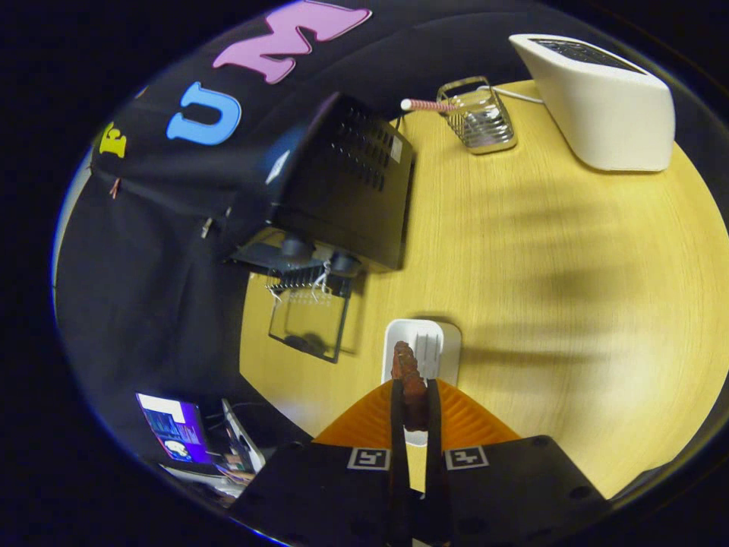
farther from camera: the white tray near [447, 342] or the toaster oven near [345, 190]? The toaster oven is further away.
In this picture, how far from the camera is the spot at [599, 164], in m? Around 0.154 m.
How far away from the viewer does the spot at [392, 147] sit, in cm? Somewhere near 33.0 cm.
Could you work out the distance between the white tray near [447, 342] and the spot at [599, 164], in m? That's roughly 0.292 m.
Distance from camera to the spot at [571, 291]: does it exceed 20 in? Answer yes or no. No
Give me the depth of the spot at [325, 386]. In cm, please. About 41.3 cm from the camera.
